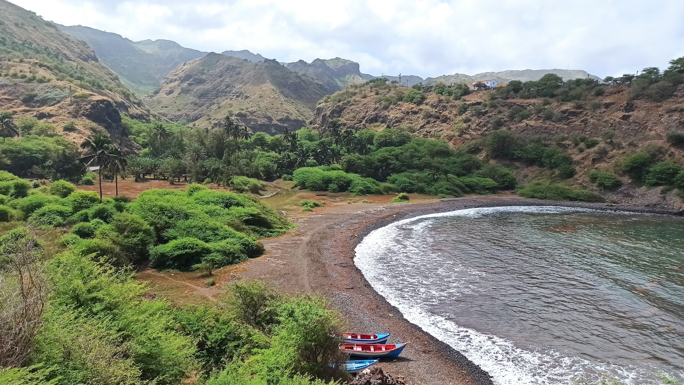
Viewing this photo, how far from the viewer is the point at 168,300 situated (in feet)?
70.2

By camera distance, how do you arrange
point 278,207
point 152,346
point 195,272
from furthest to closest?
point 278,207
point 195,272
point 152,346

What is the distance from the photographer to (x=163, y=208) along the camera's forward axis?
35062 mm

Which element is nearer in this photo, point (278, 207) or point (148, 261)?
point (148, 261)

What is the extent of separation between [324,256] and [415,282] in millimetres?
9147

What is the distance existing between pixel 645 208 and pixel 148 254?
261 feet

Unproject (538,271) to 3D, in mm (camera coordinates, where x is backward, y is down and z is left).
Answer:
(-31734, 7071, -17515)

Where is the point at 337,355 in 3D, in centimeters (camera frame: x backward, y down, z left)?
(-1288, 588, 15)

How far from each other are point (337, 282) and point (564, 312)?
15710 mm

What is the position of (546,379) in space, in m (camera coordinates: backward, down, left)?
(-16.83, 8.82, -9.67)

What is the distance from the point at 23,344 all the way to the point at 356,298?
61.6ft

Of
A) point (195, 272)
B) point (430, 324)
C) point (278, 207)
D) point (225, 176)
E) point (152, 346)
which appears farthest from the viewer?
point (225, 176)

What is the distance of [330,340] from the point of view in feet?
41.5

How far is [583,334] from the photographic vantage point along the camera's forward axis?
2092 cm

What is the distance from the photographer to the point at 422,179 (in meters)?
77.9

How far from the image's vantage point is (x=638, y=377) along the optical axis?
1686cm

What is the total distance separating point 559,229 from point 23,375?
54425 millimetres

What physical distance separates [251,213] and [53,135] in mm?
65256

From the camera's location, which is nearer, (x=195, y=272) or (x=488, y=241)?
(x=195, y=272)

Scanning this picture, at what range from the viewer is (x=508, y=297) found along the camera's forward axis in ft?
85.6

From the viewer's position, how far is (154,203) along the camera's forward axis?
34.8 meters

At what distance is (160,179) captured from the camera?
76.3 meters
